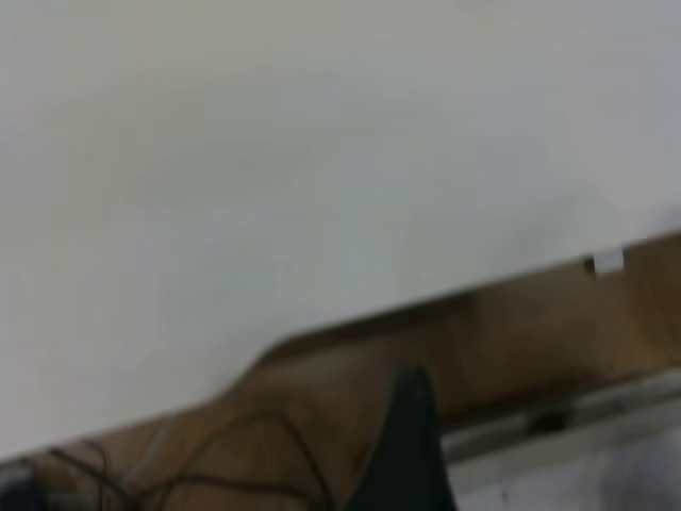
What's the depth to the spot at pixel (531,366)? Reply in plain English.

The distance from the camera to the spot at pixel (531,366) is 125.2 cm.

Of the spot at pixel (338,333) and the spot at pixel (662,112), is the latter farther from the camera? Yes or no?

no

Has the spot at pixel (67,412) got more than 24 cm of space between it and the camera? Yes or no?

yes

